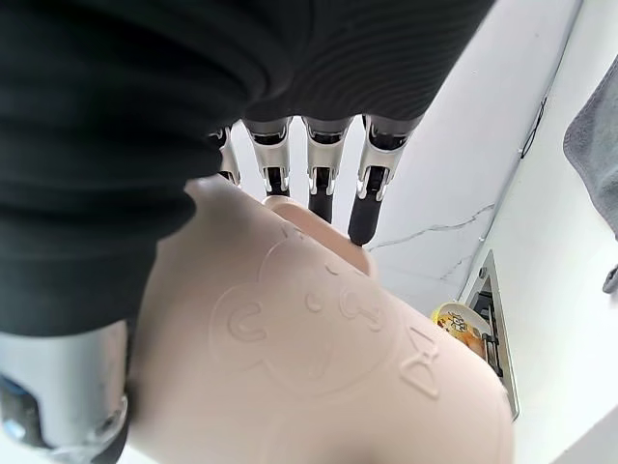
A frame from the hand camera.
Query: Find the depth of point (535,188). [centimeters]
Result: 52.3cm
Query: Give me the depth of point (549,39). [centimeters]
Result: 52.7cm
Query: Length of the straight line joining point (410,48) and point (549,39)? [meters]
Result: 0.723m
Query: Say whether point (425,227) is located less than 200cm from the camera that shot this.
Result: yes
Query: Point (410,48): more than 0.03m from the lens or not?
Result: yes
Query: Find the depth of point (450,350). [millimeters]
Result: 100mm
